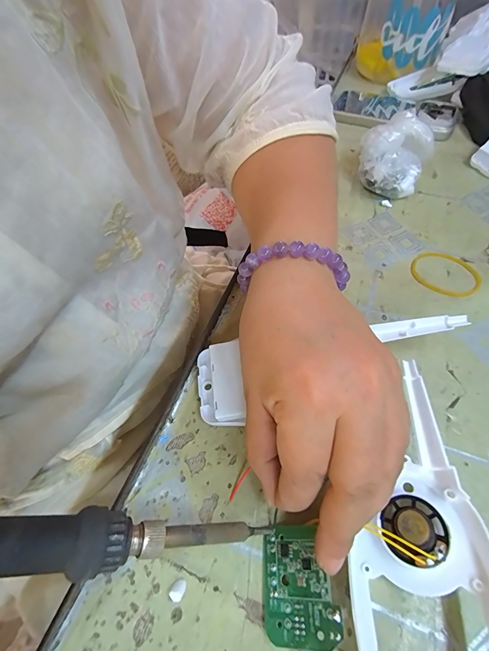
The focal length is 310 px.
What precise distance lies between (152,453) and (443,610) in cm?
15.6

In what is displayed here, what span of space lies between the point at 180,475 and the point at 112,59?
0.24 metres

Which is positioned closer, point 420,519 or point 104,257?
point 420,519

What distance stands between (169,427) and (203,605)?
83 mm

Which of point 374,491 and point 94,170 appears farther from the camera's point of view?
point 94,170

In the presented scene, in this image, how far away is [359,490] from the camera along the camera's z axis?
115mm

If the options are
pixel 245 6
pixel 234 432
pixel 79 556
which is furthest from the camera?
pixel 245 6

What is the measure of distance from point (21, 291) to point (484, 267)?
0.33 metres

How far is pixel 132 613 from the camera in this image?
0.453ft

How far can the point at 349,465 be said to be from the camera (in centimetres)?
11.4

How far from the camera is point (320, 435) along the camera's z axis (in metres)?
0.12

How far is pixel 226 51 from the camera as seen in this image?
0.20 meters

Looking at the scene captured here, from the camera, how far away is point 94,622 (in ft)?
0.45

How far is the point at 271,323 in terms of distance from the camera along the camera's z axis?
136 mm

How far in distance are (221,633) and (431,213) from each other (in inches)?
13.45

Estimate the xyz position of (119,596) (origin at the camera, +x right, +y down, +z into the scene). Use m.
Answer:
(-0.058, 0.126, 0.142)

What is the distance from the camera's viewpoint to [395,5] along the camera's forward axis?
40.0cm

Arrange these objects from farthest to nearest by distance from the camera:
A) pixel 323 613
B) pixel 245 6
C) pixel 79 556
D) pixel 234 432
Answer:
pixel 245 6
pixel 234 432
pixel 323 613
pixel 79 556

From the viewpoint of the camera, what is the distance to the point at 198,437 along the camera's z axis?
0.18 metres

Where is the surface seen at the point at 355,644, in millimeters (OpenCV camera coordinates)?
(47, 135, 130)

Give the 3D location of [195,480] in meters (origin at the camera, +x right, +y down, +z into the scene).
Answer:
(-0.027, 0.085, 0.167)

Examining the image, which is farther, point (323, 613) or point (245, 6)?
point (245, 6)

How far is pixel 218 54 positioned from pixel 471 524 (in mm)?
301
